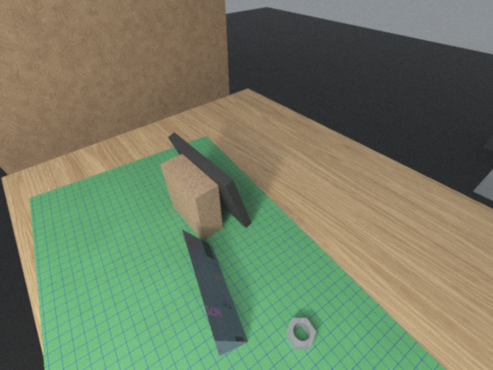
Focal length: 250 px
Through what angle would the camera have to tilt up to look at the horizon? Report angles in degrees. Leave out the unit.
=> 44
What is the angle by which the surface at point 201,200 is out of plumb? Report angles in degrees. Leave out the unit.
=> 1
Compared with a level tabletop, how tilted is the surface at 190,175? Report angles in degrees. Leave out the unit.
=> 0
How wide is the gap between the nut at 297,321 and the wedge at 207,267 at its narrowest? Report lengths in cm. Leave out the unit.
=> 4
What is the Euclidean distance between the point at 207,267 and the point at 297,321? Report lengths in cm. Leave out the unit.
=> 11
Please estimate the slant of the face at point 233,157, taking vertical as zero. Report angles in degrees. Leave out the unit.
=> 88
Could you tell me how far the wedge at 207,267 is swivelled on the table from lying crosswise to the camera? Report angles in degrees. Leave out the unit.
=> 67
